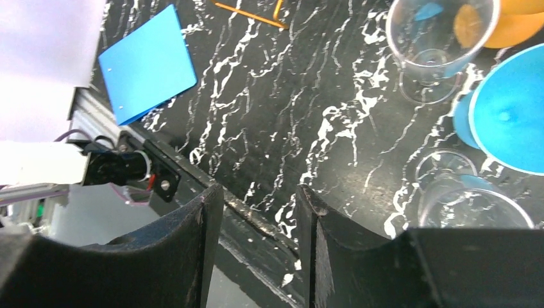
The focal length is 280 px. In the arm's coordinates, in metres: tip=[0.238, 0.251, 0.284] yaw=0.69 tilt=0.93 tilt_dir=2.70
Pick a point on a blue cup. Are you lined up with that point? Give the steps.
Blue cup: pixel (499, 112)
Where the gripper would land if it went straight down: (361, 158)
Gap right in the image ≈ 0.140 m
Gap up in the image ≈ 0.052 m
Image right, in the arm's axes = (cos(yaw), sin(yaw)) = (cos(0.69), sin(0.69)) = (0.771, 0.637)
Image up, in the arm's axes = (-sin(yaw), cos(yaw)) = (-0.637, 0.771)
Move = gap right × image right + gap up × image up = 0.140 × (0.771, 0.637) + 0.052 × (-0.637, 0.771) = (0.075, 0.129) m
Goal = tip + move = (0.238, 0.251) + (0.075, 0.129) = (0.313, 0.380) m
Distance to move = √(0.075² + 0.129²) = 0.149 m
Lined up (within 0.02 m)? 0.149 ≥ 0.02, so no
